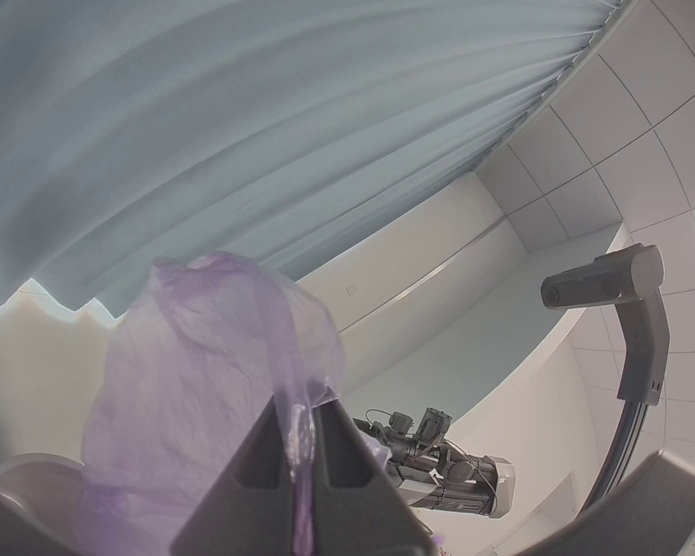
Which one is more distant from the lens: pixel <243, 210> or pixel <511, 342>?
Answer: Pixel <511, 342>.
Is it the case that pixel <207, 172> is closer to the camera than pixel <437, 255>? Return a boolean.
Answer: True
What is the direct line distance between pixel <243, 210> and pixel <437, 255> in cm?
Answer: Approximately 203 cm.
